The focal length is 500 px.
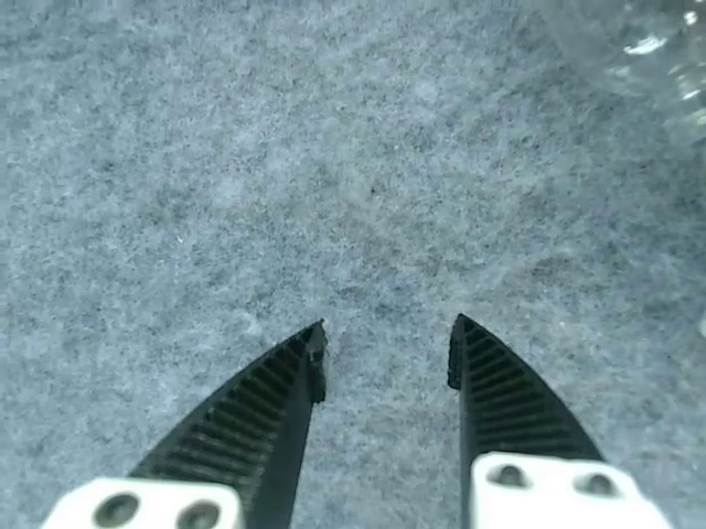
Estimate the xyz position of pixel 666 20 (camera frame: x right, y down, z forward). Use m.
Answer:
(0.082, -0.064, 0.130)

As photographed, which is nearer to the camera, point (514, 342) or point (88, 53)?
point (514, 342)

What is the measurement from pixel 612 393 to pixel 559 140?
0.069 metres

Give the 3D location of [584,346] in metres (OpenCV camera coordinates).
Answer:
(0.062, 0.022, 0.134)

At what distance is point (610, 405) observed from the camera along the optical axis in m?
0.133

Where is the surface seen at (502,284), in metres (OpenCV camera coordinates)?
(0.041, 0.006, 0.138)

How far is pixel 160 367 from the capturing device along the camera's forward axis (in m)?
0.157

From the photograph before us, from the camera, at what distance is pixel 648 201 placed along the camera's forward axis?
13.1cm

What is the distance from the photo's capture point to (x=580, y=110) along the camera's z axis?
13.4cm

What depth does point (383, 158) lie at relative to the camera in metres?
0.144

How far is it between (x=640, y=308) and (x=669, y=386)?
2.2 centimetres

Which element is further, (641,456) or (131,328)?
(131,328)

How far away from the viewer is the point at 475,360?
10.9cm

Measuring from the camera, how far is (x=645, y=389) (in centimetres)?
13.1

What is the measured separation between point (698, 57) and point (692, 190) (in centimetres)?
3.5

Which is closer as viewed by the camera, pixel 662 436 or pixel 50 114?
pixel 662 436

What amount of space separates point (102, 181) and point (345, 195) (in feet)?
0.263

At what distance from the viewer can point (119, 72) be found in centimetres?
15.9

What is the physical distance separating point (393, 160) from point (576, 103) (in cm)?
5.1

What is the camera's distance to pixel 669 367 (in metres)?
0.130

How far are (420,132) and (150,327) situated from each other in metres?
0.102
